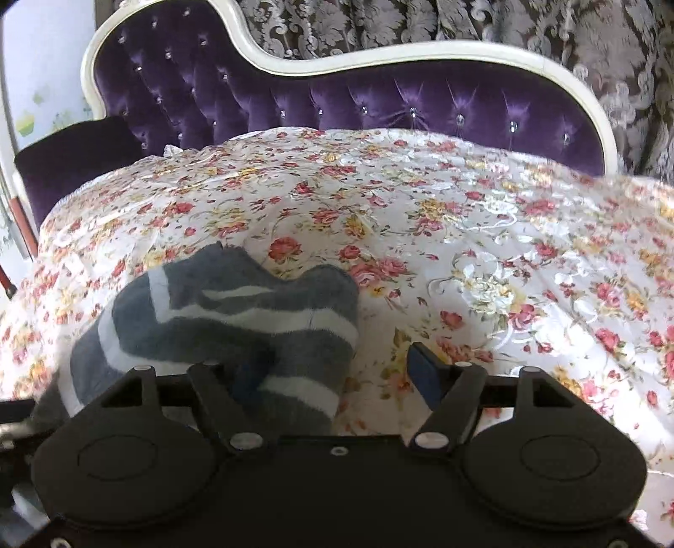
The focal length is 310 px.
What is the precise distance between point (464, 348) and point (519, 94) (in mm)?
478

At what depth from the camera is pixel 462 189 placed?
0.32 meters

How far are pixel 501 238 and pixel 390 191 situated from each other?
130 mm

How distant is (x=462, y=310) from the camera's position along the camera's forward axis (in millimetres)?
182

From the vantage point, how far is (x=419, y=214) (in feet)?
0.91

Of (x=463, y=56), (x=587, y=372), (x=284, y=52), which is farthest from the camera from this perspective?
(x=284, y=52)

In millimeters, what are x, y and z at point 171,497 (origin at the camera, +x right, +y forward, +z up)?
(-28, 37, -37)

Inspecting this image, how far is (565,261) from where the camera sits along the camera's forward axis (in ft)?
0.68

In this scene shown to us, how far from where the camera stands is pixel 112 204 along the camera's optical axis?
394mm

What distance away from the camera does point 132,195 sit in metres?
0.41

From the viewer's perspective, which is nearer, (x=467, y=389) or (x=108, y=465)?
(x=108, y=465)

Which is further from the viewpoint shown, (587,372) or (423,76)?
(423,76)

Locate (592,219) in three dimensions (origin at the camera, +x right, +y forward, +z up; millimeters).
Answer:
(272, 256, 61)

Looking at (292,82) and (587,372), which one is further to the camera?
(292,82)

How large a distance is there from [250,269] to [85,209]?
46.8cm

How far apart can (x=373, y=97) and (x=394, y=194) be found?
1.037 ft

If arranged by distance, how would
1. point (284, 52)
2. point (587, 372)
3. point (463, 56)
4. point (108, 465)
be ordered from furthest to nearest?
point (284, 52) > point (463, 56) > point (587, 372) > point (108, 465)

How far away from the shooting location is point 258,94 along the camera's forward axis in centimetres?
60.3

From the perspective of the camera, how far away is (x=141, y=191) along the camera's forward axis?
415 mm

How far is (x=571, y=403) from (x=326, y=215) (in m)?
0.23

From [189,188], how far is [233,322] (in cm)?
29.1

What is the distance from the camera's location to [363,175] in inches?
14.41

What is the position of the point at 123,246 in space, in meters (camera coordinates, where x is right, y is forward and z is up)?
(-0.236, 0.282, 0.032)
